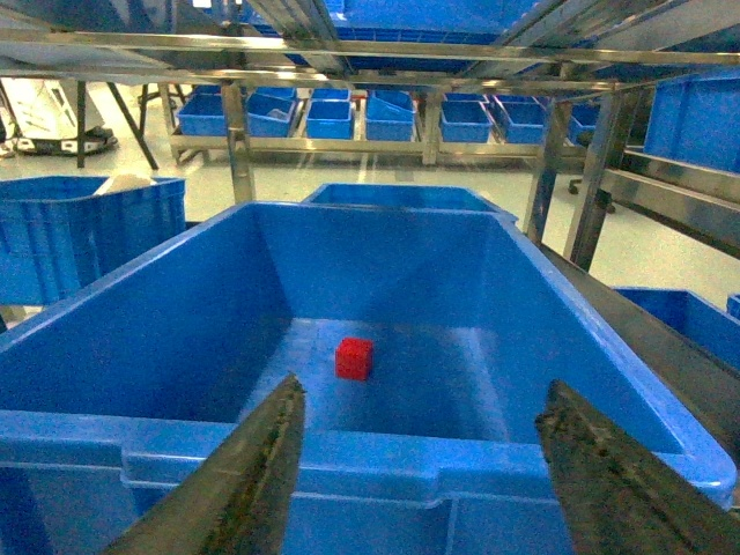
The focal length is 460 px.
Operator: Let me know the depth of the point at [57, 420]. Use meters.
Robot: ~0.189 m
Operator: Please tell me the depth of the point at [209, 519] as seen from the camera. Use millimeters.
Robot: ~63 mm
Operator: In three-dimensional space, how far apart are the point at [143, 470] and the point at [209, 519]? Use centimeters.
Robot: ~13.5 cm
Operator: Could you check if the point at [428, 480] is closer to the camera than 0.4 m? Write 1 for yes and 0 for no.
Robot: 1
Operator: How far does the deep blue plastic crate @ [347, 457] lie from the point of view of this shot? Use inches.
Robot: ~6.9 in
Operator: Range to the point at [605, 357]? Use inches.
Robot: ~10.3 in
